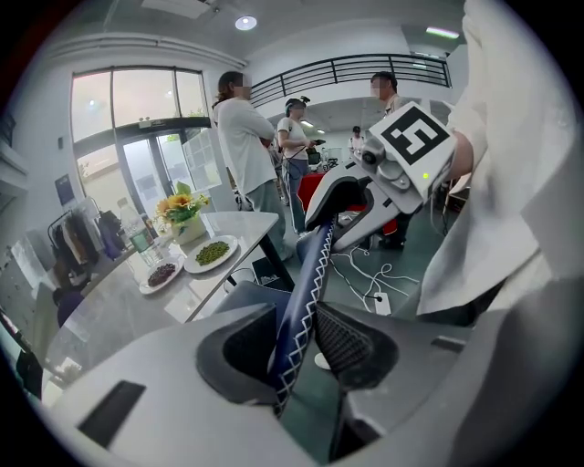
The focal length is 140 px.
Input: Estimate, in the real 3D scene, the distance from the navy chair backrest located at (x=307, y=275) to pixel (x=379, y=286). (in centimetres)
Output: The distance is about 110 centimeters.
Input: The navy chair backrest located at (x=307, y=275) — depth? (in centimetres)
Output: It's about 11 centimeters away.
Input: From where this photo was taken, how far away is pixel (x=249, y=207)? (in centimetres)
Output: The depth is 311 centimeters.
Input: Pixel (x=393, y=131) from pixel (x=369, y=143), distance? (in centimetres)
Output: It's about 3 centimeters.
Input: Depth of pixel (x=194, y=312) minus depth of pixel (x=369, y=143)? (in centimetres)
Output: Pixel (x=194, y=312) is farther by 7 centimeters.
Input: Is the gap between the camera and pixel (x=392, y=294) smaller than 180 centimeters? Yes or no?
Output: yes
